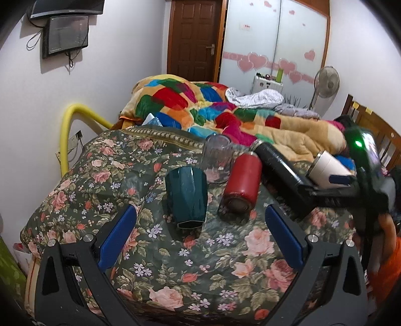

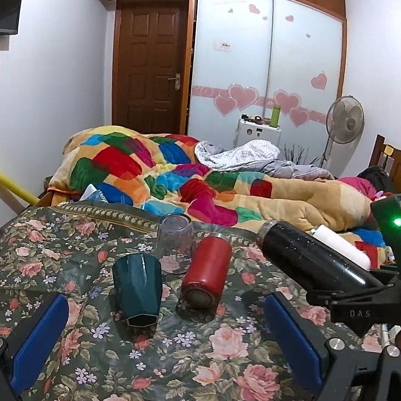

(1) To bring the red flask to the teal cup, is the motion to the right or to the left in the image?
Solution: Left
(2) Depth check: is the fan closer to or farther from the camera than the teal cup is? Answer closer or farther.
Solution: Farther
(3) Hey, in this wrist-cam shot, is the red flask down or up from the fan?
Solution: Down
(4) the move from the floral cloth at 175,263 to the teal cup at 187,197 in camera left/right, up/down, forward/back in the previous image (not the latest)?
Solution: Right 0.018 m, then up 0.102 m, then forward 0.027 m
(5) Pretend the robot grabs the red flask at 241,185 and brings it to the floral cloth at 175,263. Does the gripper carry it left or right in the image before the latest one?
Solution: Left
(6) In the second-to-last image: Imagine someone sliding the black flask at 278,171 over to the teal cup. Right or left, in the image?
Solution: Left
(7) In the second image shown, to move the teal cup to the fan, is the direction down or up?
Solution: Up
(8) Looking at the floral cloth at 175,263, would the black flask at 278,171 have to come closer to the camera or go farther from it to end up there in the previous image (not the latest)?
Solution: Closer
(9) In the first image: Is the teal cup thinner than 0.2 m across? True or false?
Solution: True
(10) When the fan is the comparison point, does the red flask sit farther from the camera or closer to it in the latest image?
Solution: Closer
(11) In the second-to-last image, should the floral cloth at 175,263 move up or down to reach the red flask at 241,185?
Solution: Up
